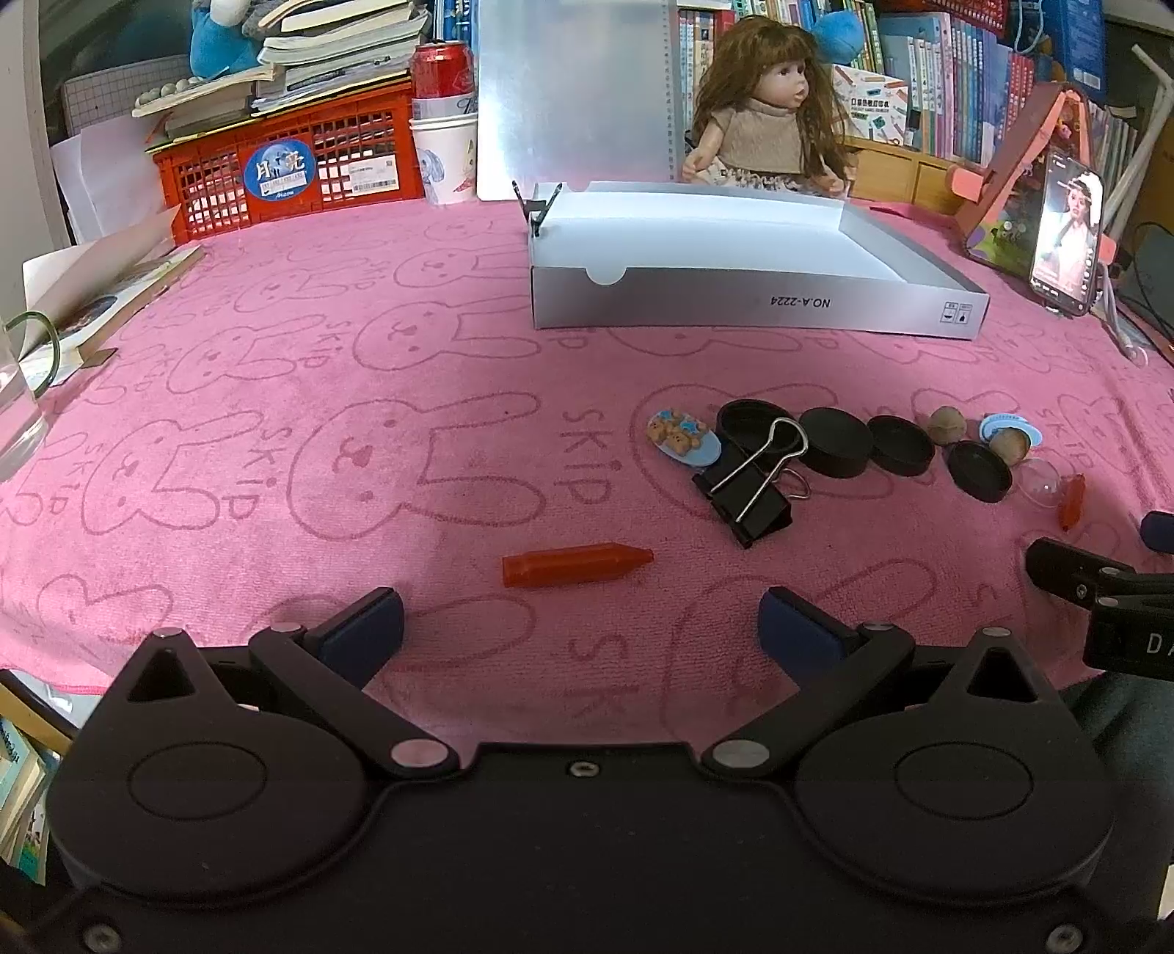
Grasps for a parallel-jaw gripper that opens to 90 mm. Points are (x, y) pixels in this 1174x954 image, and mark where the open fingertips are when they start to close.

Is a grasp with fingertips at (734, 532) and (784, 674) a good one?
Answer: No

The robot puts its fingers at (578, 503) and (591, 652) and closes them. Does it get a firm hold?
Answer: Yes

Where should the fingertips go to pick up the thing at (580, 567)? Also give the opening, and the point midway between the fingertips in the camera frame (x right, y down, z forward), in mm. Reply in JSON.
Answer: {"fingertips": [[571, 532], [588, 611]], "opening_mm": 31, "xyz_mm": [-1, 34, 168]}

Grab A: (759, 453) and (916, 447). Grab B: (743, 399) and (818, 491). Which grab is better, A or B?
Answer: B

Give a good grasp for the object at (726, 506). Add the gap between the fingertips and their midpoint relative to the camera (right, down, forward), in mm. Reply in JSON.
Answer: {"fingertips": [[734, 389], [880, 505]], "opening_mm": 86, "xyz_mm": [90, -8, 213]}

